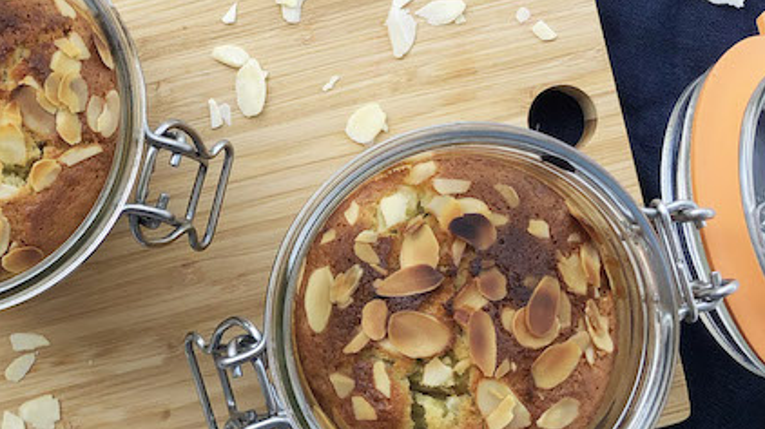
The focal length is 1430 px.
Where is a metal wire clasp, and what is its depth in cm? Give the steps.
Position in the image: (158, 209)
Opposite edges: (164, 243), (191, 127)
Size in pixels = sqrt((191 - 164)**2 + (243 - 127)**2) = 119 px
Actual size ~ 3.1 cm
Distance = focal length * actual size / size in pixels = 1430 * 3.1 / 119 = 37.3 cm
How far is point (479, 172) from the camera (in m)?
0.37
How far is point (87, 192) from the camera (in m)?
0.38
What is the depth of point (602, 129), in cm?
41.1
